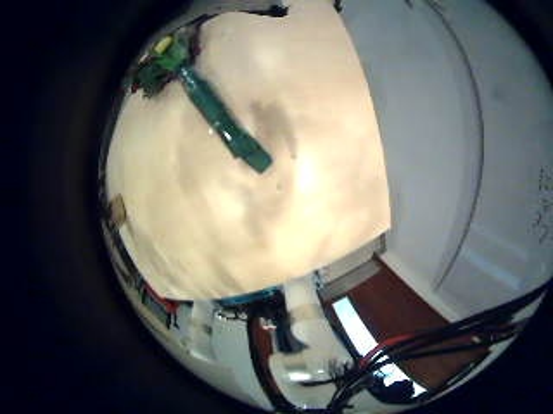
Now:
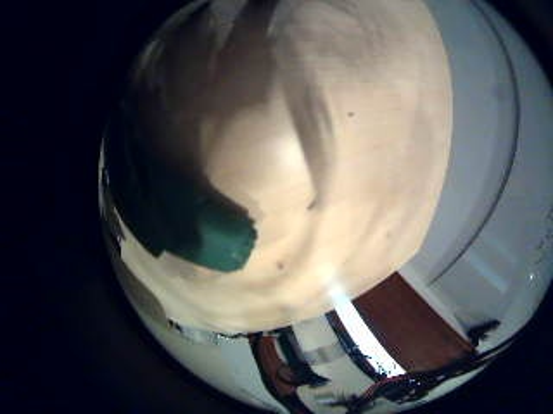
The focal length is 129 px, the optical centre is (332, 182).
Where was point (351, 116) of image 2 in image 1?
[304, 130]
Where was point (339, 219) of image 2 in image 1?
[304, 167]
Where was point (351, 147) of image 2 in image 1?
[305, 139]
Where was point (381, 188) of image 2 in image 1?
[322, 156]
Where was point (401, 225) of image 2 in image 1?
[346, 183]
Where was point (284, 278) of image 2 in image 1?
[280, 199]
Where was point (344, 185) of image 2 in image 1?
[304, 152]
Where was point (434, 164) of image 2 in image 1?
[361, 148]
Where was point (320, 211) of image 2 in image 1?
[296, 161]
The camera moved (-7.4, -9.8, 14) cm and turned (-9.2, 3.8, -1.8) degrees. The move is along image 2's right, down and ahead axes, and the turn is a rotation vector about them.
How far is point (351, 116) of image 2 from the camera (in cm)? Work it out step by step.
Same point in image 1: (304, 130)
Lens distortion: small
Without the rotation = (304, 130) rotated by (9.2, -3.8, 1.8) degrees = (294, 102)
Parallax in x = 294 − 351 = -57 px
Pixels from centre = 294 − 332 = -38 px
Depth = (focal length × move right − pixels from centre × move ahead) / parallax = (129 × (-7.4) − (-38) × 14) / (-57) = (-954.6 − (-532)) / (-57) = -422.6 / (-57) = 7.4 cm
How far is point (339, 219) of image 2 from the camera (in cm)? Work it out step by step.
Same point in image 1: (304, 167)
Lens distortion: small
Without the rotation = (304, 167) rotated by (9.2, -3.8, 1.8) degrees = (295, 144)
Parallax in y = 144 − 219 = -75 px
Pixels from centre = 144 − 182 = -38 px
Depth = (focal length × move down − pixels from centre × move ahead) / parallax = (129 × (-9.8) − (-38) × 14) / (-75) = (-1264.2 − (-532)) / (-75) = -732.2 / (-75) = 9.8 cm
